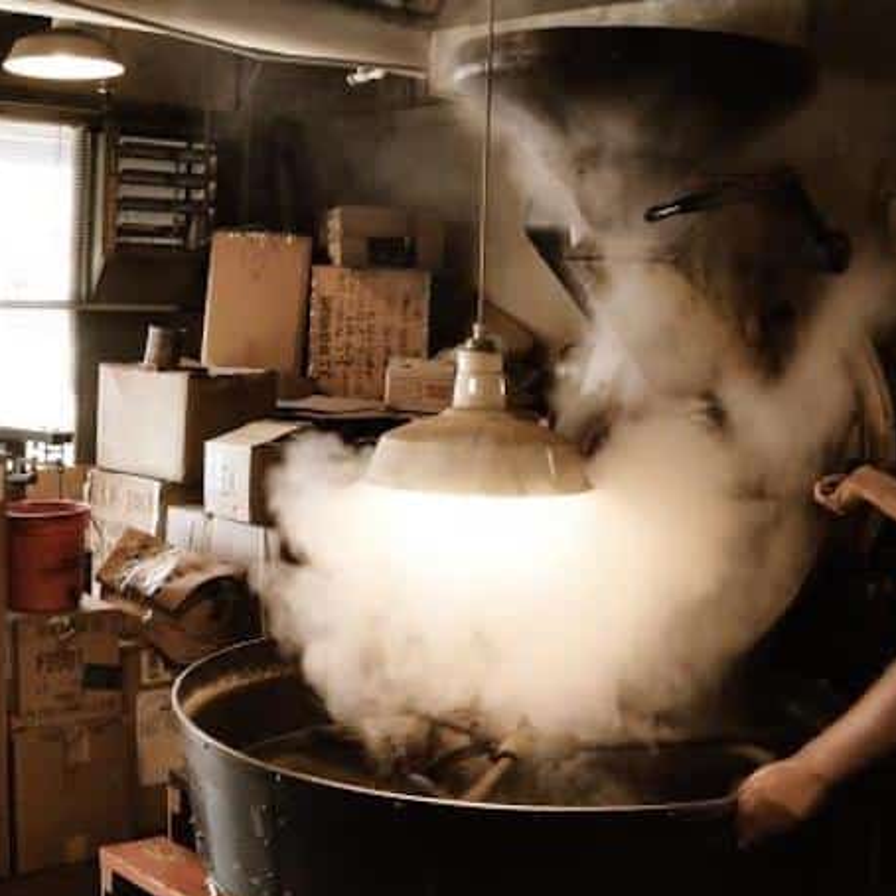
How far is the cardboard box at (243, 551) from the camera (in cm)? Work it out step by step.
Endpoints: (209, 518), (274, 571)
True size ≈ 24.4 cm
Size in pixels = √((274 - 209)² + (571 - 518)²) = 84 px
Focal length ≈ 1550 px
Depth = focal length × true size / size in pixels = 1550 × 24.4 / 84 = 450.2 cm
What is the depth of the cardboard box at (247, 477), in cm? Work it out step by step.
Endpoints: (204, 510), (311, 426)
True size ≈ 39.1 cm
Size in pixels = √((311 - 204)² + (510 - 426)²) = 136 px
Depth = focal length × true size / size in pixels = 1550 × 39.1 / 136 = 445.6 cm
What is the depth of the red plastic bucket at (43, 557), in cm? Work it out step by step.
Endpoints: (47, 499), (47, 615)
True size ≈ 33.2 cm
Size in pixels = 615 - 499 = 116 px
Depth = focal length × true size / size in pixels = 1550 × 33.2 / 116 = 443.6 cm
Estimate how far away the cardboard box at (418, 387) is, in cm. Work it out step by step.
Endpoints: (383, 383), (453, 383)
True size ≈ 24.2 cm
Size in pixels = 453 - 383 = 70 px
Depth = focal length × true size / size in pixels = 1550 × 24.2 / 70 = 535.9 cm
